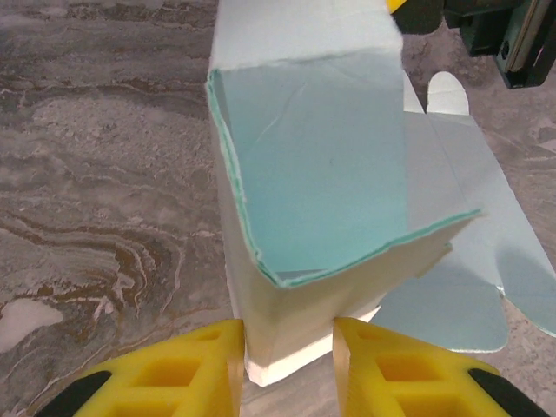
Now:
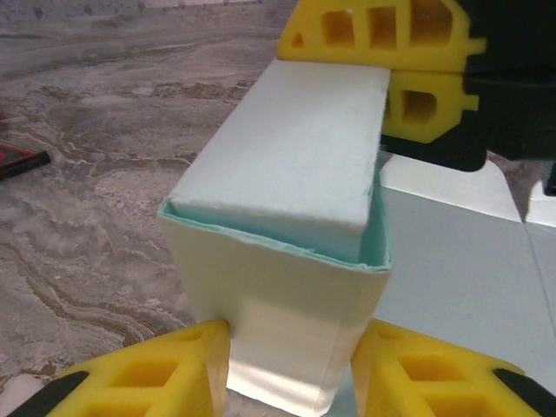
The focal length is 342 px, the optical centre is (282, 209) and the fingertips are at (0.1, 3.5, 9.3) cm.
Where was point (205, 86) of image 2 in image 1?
[128, 7]
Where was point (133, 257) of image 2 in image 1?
[101, 182]
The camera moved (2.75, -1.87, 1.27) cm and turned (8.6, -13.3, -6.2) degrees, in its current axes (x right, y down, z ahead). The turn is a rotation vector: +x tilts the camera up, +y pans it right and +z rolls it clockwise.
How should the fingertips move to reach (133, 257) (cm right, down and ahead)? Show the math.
Match in image 1: (101, 182)
Lens distortion: small
With the camera's turn undone = (101, 182) rotated by (-8.6, 13.3, 6.2) degrees = (194, 220)
Parallax in x = 194 - 133 = 61 px
Pixels from centre = 194 - 282 = -88 px
Depth = (focal length * move right - pixels from centre * move ahead) / parallax = (342 * 2.75 - (-88) * 1.27) / 61 = (940.5 - (-111.76)) / 61 = 1052.26 / 61 = 17.3 cm
Right of the camera = (x - centre x) * depth / focal length = (133 - 282) * 17.3 / 342 = -7.5 cm
Down from the camera = (y - centre y) * depth / focal length = (257 - 209) * 17.3 / 342 = 2.4 cm
From the fingertips = (right, down, depth) - fingertips = (-7.5, 2.4, 17.3) - (0.1, 3.5, 9.3) = (-7.6, -1.1, 8.0) cm
Is that point where the fingertips would close? no
